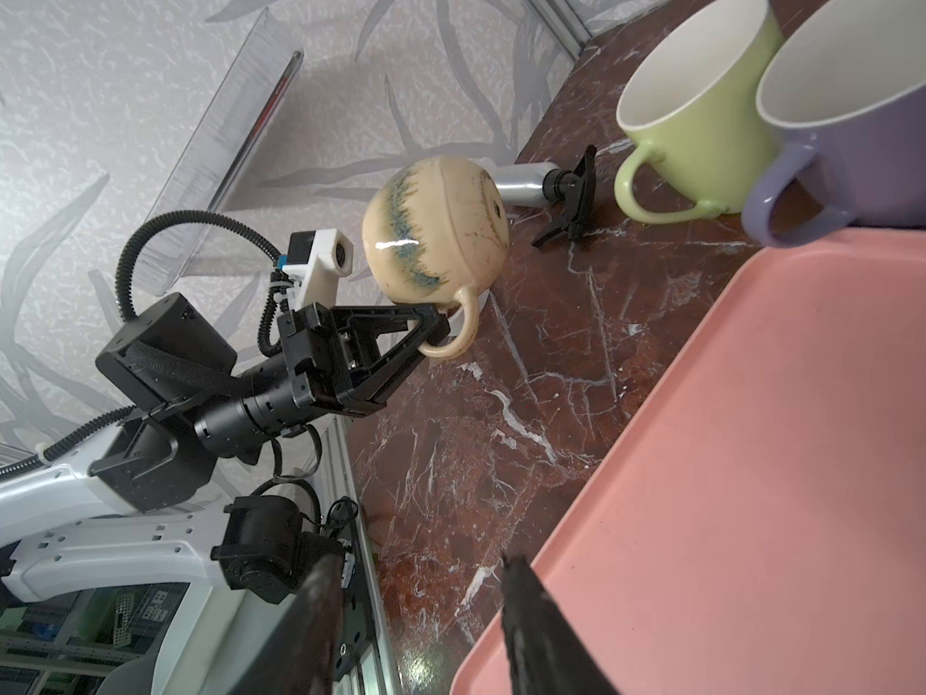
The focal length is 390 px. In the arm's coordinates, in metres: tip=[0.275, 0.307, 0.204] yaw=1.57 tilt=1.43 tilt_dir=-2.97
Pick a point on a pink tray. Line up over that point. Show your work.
Pink tray: at (764, 553)
Where the gripper would land: (746, 693)
Offset right in the picture: about 0.037 m
Offset up in the picture: about 0.044 m
Picture right, in the arm's axes = (cos(yaw), sin(yaw)) = (cos(1.57), sin(1.57)) = (0.001, 1.000)
Picture up, in the arm's axes = (-sin(yaw), cos(yaw)) = (-1.000, 0.001)
Move = offset right * picture right + offset up * picture up = 0.037 * (0.001, 1.000) + 0.044 * (-1.000, 0.001) = (-0.044, 0.037) m
New position = tip + move = (0.275, 0.307) + (-0.044, 0.037) = (0.231, 0.344) m
Length of the move = sqrt((-0.044)^2 + 0.037^2) = 0.057 m
Lined up to begin with (within 0.02 m)? 0.057 >= 0.02, so no
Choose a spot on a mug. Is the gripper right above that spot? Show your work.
Mug: at (687, 114)
Where the gripper would land: (746, 693)
Offset right in the picture: about 0.142 m (as if seen from straight overhead; perspective puts the point's pixel left of the landing spot)
Offset up in the picture: about 0.211 m
Picture right, in the arm's axes = (cos(yaw), sin(yaw)) = (cos(1.57), sin(1.57)) = (0.001, 1.000)
Picture up, in the arm's axes = (-sin(yaw), cos(yaw)) = (-1.000, 0.001)
Move = offset right * picture right + offset up * picture up = 0.142 * (0.001, 1.000) + 0.211 * (-1.000, 0.001) = (-0.211, 0.142) m
New position = tip + move = (0.275, 0.307) + (-0.211, 0.142) = (0.064, 0.449) m
Length of the move = sqrt((-0.211)^2 + 0.142^2) = 0.254 m
Lined up (within 0.02 m)? 0.254 >= 0.02, so no
